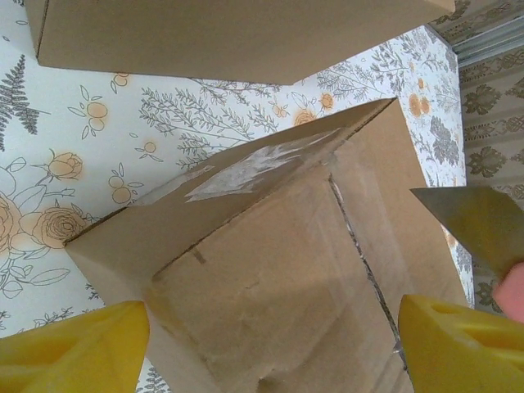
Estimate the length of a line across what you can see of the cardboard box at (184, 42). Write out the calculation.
Actual size ≈ 24.4 cm
Edges: (33, 42), (381, 42)
Size in pixels = 381 - 33 = 348 px
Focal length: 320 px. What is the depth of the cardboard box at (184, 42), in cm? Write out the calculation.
Depth = focal length · actual size / size in pixels = 320 · 24.4 / 348 = 22.4 cm
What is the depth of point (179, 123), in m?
0.260
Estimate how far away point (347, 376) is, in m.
0.113
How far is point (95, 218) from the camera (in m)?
0.215
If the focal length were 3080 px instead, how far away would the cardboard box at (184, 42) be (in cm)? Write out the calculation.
Depth = focal length · actual size / size in pixels = 3080 · 24.4 / 348 = 216.0 cm
